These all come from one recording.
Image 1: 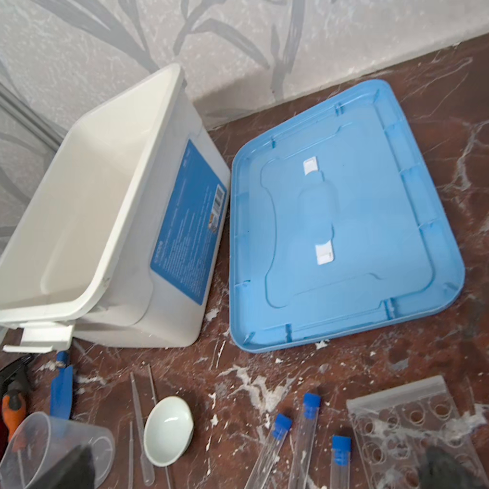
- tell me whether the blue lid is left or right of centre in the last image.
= right
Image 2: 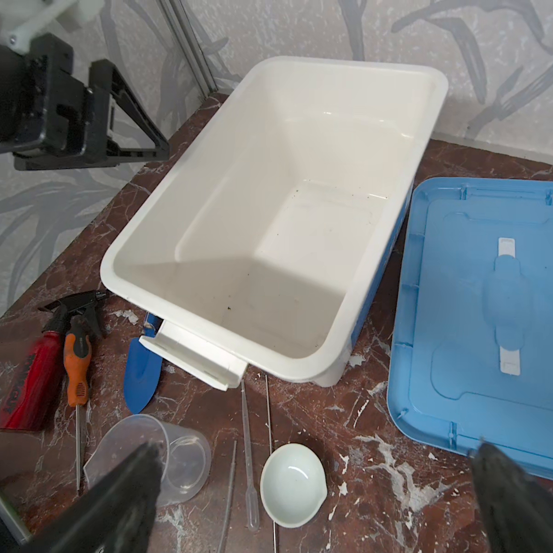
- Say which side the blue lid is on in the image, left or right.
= right
